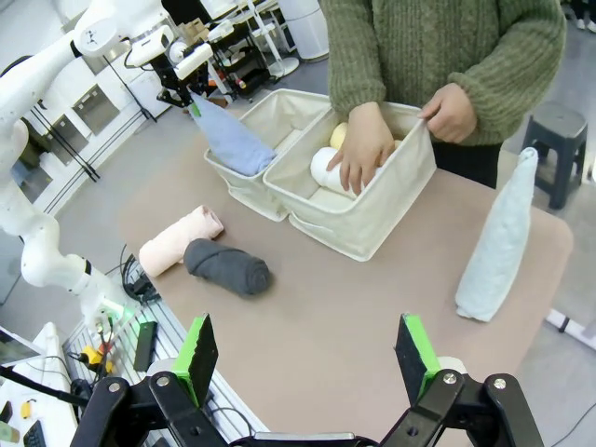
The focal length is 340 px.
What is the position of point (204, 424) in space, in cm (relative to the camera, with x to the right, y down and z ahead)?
(-2.5, 5.1, 7.7)

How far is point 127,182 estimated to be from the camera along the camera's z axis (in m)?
3.131

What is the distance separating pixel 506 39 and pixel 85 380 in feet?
4.326

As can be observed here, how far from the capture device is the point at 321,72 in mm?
3035

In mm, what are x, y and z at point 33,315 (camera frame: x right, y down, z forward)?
(-2671, 844, 2576)

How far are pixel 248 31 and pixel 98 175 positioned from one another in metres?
2.471

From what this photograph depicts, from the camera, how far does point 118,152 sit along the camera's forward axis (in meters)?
3.764

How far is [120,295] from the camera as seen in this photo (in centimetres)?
96.6

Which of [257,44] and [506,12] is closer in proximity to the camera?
[506,12]

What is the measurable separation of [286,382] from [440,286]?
0.304m

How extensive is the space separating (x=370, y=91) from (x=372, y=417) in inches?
21.51

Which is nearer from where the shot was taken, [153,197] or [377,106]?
[377,106]

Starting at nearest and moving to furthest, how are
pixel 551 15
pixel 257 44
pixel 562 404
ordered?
pixel 551 15, pixel 562 404, pixel 257 44

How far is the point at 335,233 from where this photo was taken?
57.5 centimetres

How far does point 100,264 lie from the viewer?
8.210 feet

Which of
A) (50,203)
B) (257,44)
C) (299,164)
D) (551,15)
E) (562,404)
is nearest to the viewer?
(551,15)

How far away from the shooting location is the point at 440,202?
61.8 cm

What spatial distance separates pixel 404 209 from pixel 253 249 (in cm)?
32.8

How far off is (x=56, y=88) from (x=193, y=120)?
1.874m

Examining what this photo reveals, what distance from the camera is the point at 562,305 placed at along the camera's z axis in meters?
1.148

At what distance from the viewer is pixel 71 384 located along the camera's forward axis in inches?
32.85

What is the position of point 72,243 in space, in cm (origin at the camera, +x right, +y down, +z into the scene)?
(-234.5, 12.4, 294.3)

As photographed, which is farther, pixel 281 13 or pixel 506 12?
pixel 281 13
